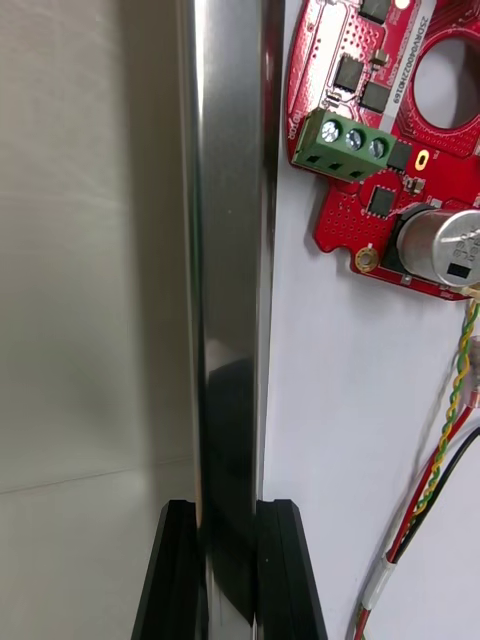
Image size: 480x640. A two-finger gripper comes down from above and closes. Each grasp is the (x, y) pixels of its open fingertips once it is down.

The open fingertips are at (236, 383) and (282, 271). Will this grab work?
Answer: No

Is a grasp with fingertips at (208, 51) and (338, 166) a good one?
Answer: No

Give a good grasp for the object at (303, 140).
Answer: [[308, 214], [360, 80]]

